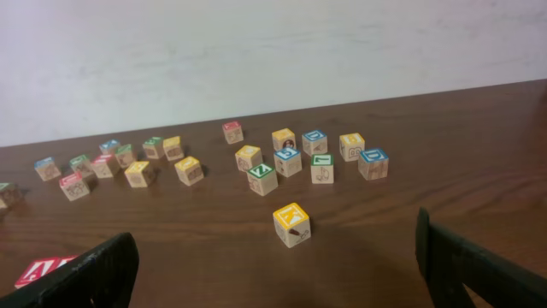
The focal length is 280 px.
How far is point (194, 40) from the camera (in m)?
0.555
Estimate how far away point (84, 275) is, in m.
0.069
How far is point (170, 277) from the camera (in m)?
0.295
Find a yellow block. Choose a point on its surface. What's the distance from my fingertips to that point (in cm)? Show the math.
Where the fingertips would meet: at (270, 254), depth ≈ 9.5 cm
Yellow block: at (291, 223), depth ≈ 29.6 cm
Ahead = object depth - fingertip depth = 29.6 - 9.5 = 20.1 cm
Right of the fingertips ≈ 2.2 cm
Down from the fingertips ≈ 4.1 cm
Distance = √(ahead² + right² + down²) = √(20.1² + 2.2² + 4.1²) = 20.6 cm
